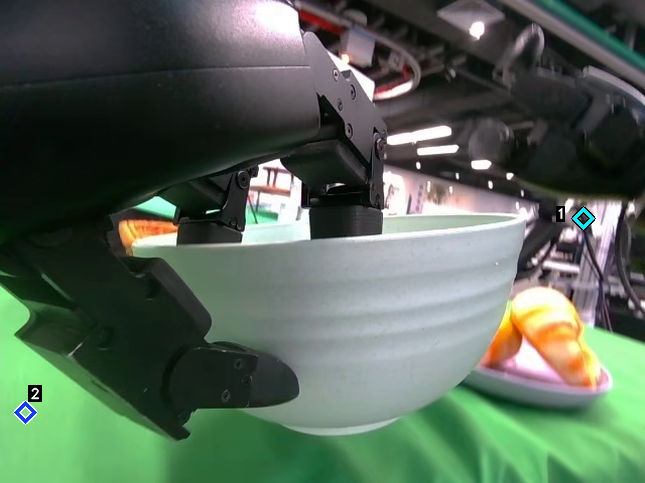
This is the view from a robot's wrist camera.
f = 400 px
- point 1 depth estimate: 92.5 inches
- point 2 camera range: 8.6 inches
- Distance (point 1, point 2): 107.7 inches
